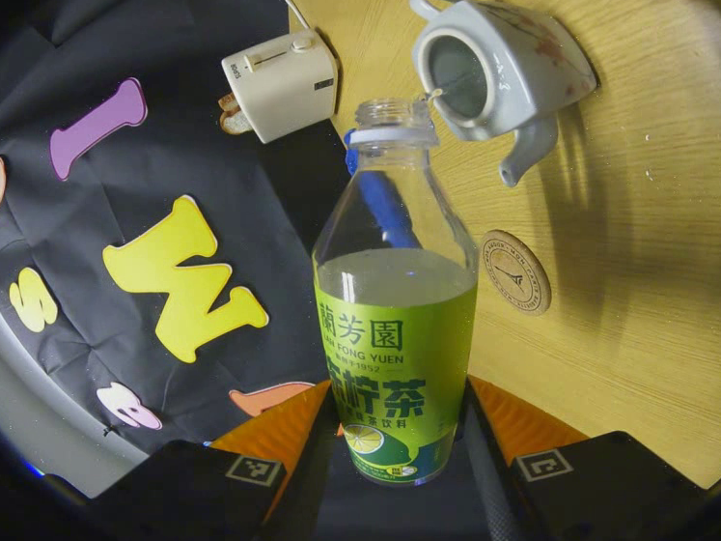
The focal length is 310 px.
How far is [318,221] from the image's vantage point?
1.892 ft

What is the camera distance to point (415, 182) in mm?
95

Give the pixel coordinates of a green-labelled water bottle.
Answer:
(395, 328)

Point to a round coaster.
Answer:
[516,271]

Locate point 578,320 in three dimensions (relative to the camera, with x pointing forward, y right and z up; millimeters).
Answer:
(211, 182, -51)

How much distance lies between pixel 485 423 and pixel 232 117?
502mm

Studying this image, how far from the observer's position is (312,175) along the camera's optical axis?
22.15 inches

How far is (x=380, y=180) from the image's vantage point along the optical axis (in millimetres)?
96

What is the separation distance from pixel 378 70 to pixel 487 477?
38.5cm

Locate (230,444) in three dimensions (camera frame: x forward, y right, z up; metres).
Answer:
(0.084, -0.047, -0.068)

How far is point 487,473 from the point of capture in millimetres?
71

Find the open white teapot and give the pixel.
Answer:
(521, 76)

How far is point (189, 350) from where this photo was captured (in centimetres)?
60.2

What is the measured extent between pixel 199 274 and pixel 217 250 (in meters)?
0.07

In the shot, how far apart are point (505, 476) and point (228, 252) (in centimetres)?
59.8

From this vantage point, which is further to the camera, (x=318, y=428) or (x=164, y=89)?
(x=164, y=89)

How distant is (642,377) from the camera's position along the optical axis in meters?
0.15

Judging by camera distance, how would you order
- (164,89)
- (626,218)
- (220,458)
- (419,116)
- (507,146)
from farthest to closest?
(164,89) > (507,146) > (626,218) > (419,116) > (220,458)

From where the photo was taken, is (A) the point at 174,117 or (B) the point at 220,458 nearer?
(B) the point at 220,458

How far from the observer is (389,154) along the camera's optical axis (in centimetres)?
9.4
